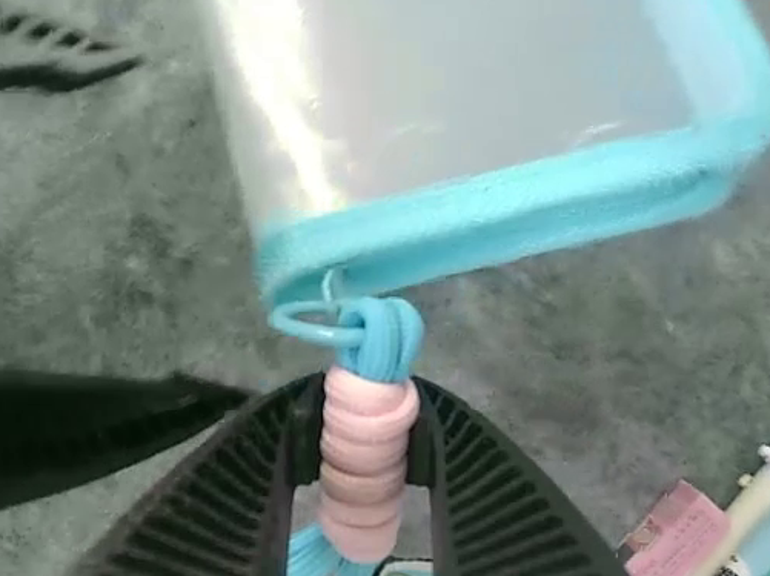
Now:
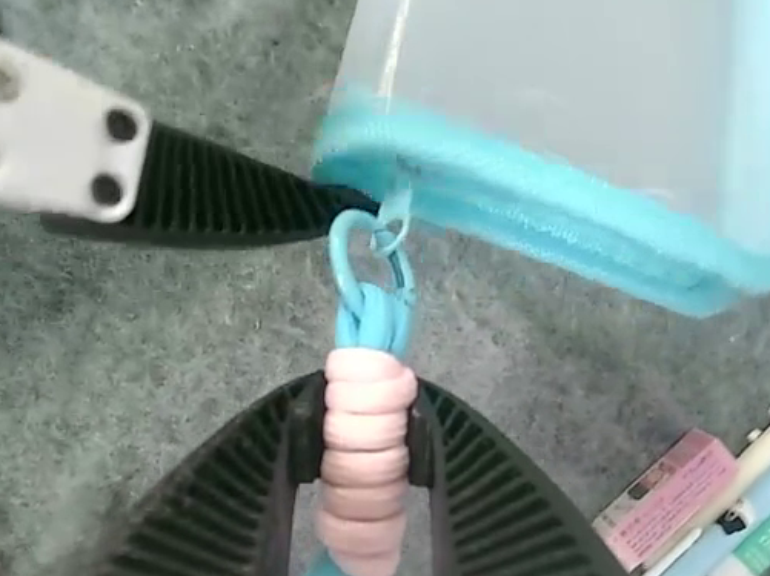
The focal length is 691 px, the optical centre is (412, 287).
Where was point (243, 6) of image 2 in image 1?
[152, 90]
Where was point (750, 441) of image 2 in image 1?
[740, 488]
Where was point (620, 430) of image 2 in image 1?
[605, 490]
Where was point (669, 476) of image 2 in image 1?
[658, 538]
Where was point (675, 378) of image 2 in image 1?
[659, 429]
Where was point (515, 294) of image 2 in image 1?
[473, 360]
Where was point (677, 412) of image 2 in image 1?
[663, 465]
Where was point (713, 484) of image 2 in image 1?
[705, 542]
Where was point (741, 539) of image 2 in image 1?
out of view
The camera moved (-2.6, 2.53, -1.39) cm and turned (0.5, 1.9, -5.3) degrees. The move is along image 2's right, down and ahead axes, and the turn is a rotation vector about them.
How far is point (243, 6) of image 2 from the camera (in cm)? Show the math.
Same point in image 1: (152, 90)
Lens distortion: small
Without the rotation = (152, 90) rotated by (-0.5, -1.9, 5.3) degrees = (146, 70)
Disparity in x = 146 - 243 = -97 px
Pixels from centre = 146 - 412 = -266 px
Depth = (focal length * move right - pixels from centre * move ahead) / disparity = (691 * (-2.6) - (-266) * (-1.39)) / (-97) = (-1796.6 - 369.74) / (-97) = -2166.34 / (-97) = 22.3 cm
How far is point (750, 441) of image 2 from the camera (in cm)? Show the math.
Same point in image 1: (740, 488)
Lens distortion: small
Without the rotation = (740, 488) rotated by (-0.5, -1.9, 5.3) degrees = (693, 520)
Disparity in y = 520 - 441 = 79 px
Pixels from centre = 520 - 287 = 233 px
Depth = (focal length * move down - pixels from centre * move ahead) / disparity = (691 * 2.53 - 233 * (-1.39)) / 79 = (1748.23 - (-323.87)) / 79 = 2072.1 / 79 = 26.2 cm
